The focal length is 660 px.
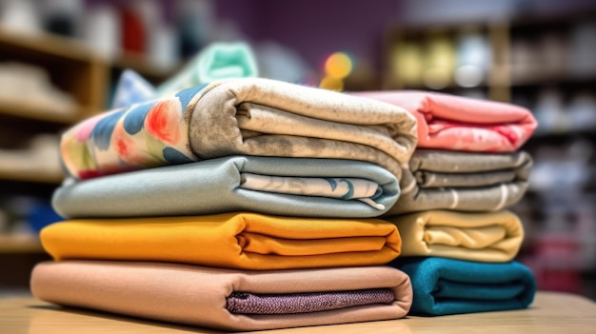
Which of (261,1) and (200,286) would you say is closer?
(200,286)

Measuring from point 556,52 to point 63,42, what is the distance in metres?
2.60

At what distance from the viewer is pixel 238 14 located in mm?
4398

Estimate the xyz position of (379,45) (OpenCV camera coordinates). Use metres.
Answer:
(0.53, -0.79, 4.26)

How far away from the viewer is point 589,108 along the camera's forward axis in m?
3.55

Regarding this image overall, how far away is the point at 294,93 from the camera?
696 millimetres

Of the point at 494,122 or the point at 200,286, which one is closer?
the point at 200,286

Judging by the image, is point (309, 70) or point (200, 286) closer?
point (200, 286)

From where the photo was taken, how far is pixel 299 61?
4.33 meters

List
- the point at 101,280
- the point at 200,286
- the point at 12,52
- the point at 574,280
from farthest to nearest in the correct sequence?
the point at 574,280 > the point at 12,52 > the point at 101,280 > the point at 200,286

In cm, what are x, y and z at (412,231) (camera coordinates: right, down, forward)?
(15, 8, 83)

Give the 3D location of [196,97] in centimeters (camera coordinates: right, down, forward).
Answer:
(-10, -7, 68)

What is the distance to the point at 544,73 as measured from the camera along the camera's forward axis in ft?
11.9

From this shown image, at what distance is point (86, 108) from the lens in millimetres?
2885

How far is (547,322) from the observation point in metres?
0.77

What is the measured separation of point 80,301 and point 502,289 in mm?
561

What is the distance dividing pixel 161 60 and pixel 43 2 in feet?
2.09

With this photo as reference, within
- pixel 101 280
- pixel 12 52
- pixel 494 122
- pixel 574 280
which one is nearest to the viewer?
pixel 101 280

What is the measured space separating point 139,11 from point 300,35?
1.56 m

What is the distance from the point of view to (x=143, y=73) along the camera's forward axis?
3.20 m

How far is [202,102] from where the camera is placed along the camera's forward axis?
666 mm

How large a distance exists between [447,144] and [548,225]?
9.72 ft

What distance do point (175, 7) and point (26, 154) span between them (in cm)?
151
